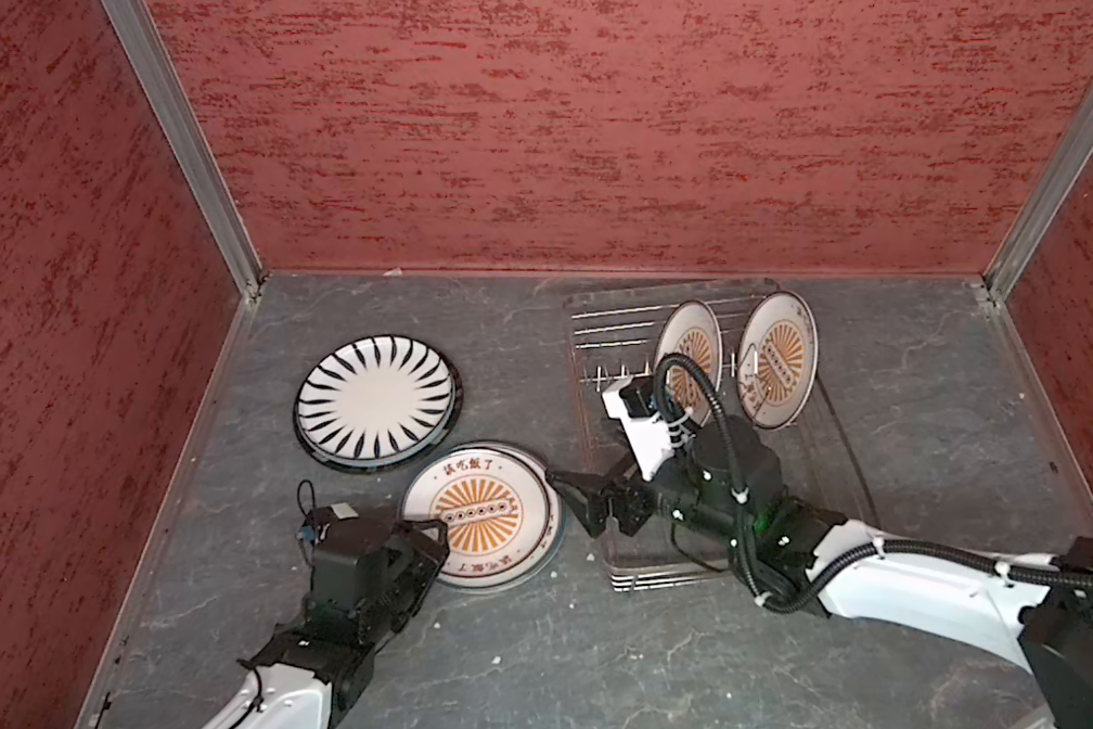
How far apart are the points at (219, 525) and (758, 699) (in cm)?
66.9
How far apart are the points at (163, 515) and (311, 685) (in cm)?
55.5
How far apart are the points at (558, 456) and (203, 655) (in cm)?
46.5
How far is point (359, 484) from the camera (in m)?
1.004
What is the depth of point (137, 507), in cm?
98.3
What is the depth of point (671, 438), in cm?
72.1
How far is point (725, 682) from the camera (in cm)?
85.1
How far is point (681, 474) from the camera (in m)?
0.729
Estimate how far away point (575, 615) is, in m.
0.900
